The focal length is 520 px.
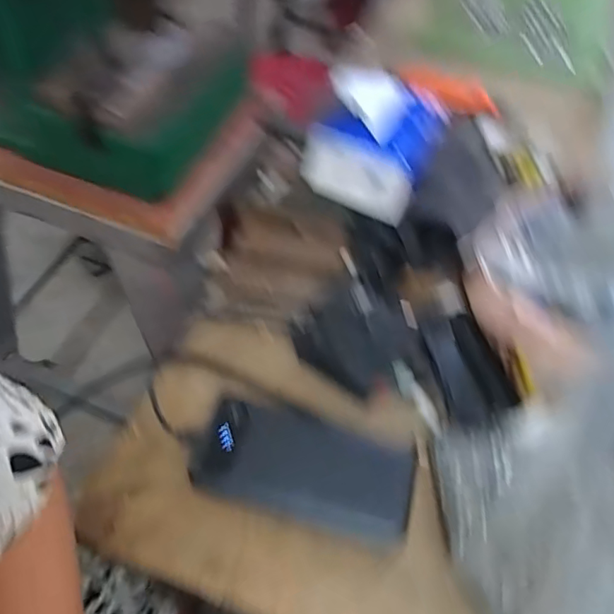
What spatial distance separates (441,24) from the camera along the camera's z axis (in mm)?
759

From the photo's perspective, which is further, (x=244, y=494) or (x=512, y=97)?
(x=512, y=97)

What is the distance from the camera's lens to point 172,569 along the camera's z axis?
353mm

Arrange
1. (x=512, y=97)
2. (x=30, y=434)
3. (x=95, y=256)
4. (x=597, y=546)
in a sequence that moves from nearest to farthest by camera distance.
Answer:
1. (x=30, y=434)
2. (x=597, y=546)
3. (x=512, y=97)
4. (x=95, y=256)

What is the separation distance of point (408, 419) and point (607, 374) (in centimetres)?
15.0

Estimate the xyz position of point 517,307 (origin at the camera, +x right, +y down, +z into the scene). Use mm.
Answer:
(178, 0, 443)

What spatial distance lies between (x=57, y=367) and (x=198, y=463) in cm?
97.6

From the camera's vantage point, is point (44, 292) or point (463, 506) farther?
point (44, 292)

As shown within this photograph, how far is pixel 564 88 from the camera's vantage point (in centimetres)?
71.2

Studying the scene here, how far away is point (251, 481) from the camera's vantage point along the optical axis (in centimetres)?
37.6

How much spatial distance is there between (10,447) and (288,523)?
0.620ft

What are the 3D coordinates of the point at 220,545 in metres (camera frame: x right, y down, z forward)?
(-0.060, 0.165, 0.360)

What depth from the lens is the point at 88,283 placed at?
1.41 metres

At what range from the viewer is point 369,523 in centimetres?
36.0

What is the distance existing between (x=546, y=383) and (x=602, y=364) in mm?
42

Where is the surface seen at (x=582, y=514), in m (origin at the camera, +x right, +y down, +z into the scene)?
(0.180, 0.136, 0.342)

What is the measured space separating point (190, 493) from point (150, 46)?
1.476 feet

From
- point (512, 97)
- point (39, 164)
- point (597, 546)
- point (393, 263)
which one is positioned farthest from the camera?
point (512, 97)

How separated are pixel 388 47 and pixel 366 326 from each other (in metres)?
0.55

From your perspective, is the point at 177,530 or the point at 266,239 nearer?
the point at 177,530

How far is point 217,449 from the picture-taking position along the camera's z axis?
1.269 ft

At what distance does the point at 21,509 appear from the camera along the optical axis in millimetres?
253

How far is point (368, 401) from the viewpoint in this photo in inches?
16.45
